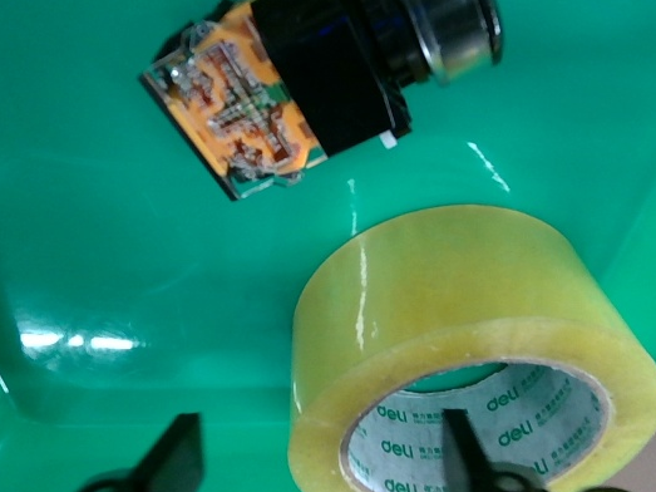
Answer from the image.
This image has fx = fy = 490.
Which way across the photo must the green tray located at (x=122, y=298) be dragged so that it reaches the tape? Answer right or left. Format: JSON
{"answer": "right"}
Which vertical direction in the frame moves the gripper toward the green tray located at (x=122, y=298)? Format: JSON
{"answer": "up"}
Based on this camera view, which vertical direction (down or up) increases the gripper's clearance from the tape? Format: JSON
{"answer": "down"}
